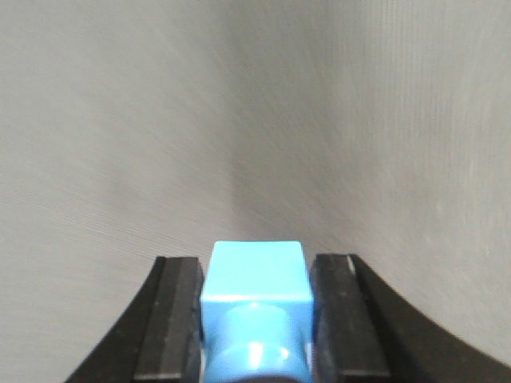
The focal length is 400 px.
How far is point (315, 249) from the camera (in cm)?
19.2
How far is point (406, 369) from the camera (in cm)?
6.6
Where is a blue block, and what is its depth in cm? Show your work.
Location: (255, 278)
Edge pixels: (201, 311), (312, 311)
Size in the image = 312 - 201 = 111 px
True size ≈ 2.6 cm
Distance = focal length · true size / size in the image = 400 · 2.6 / 111 = 9.4 cm
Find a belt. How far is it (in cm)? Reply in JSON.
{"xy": [359, 120], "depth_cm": 19.8}
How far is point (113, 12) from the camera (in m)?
0.210
